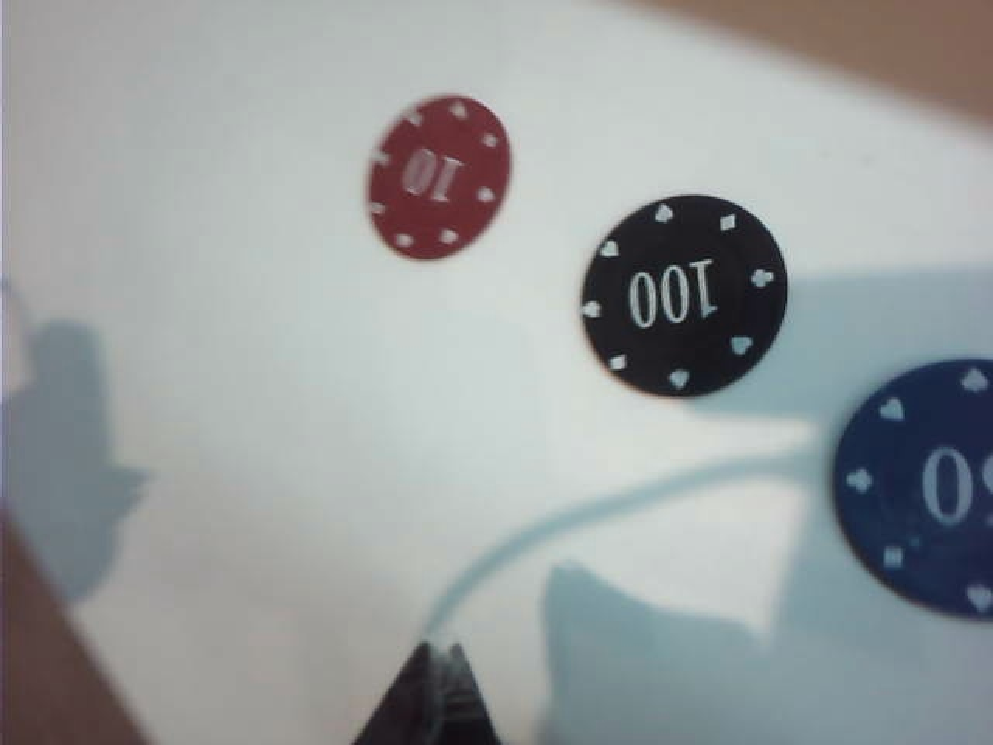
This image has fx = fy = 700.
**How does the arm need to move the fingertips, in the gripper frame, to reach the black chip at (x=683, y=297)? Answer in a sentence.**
The move that takes the tool tip to the black chip at (x=683, y=297), in its own frame, is 4.1 cm to the right, 2.4 cm up and 6.0 cm forward.

